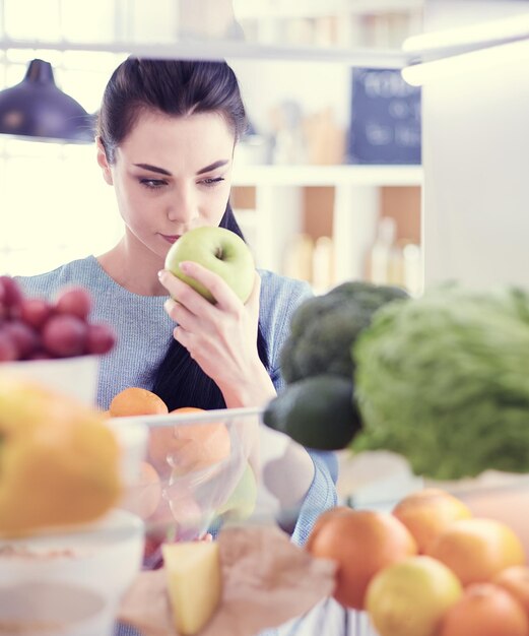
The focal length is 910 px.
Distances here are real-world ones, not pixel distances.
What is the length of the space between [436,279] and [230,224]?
2.61ft

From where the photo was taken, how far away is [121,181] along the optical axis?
4.68ft

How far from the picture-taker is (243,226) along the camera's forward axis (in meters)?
4.38

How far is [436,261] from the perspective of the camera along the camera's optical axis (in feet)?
2.96

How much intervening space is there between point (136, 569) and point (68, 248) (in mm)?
3401

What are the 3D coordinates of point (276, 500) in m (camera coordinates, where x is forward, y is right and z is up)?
(0.63, 0.01, -0.13)

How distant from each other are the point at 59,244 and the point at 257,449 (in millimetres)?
3301

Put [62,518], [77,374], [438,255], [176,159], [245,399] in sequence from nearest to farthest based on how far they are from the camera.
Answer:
[62,518], [77,374], [438,255], [245,399], [176,159]

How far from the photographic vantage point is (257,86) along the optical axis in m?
4.61

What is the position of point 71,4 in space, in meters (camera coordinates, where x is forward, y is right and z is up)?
(3.58, -0.76, 1.23)

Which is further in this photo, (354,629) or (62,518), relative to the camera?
(354,629)

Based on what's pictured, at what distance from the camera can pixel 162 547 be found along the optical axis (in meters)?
0.60

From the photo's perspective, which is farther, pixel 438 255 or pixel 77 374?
pixel 438 255

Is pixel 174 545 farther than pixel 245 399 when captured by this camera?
No

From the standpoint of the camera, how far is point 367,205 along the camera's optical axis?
171 inches

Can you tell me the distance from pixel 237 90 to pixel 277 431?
0.97 meters

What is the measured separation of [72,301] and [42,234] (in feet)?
11.0

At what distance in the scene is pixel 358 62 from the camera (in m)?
0.81

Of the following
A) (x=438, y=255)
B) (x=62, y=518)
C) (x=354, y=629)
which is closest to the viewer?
(x=62, y=518)

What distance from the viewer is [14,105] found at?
150 centimetres

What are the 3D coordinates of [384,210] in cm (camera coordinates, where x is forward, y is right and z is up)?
(441, 58, 52)

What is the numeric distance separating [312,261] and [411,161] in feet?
2.18

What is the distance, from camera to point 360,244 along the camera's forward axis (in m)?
4.37
